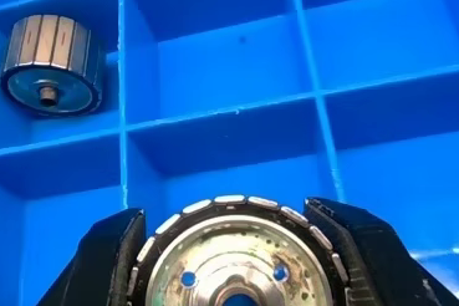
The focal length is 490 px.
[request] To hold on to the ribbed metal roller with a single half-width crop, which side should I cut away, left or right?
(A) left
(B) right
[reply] B
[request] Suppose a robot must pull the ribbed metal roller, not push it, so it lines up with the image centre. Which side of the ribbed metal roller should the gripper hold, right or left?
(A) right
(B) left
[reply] A
